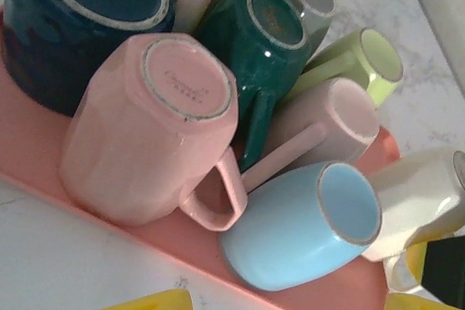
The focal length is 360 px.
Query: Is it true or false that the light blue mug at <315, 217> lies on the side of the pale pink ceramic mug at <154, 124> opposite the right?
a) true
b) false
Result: b
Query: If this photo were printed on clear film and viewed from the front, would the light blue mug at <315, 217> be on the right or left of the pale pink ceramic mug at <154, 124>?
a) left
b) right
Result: b
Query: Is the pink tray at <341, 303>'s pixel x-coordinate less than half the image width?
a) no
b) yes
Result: a
